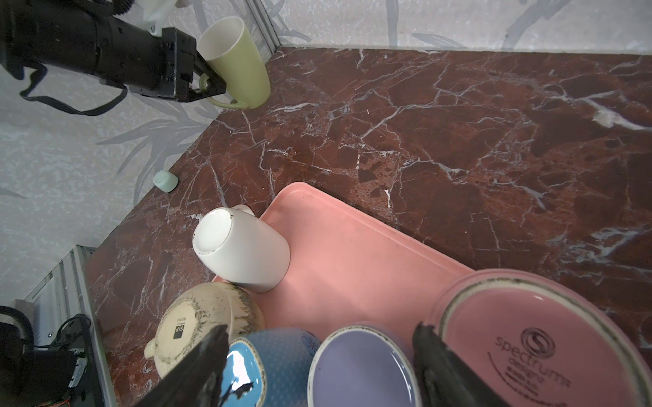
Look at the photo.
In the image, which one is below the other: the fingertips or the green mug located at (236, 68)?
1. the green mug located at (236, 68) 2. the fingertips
2
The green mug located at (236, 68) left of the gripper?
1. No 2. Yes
2
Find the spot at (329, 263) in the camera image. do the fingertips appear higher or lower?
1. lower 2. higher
1
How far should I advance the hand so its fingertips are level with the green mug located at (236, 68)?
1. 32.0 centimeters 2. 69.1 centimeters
1
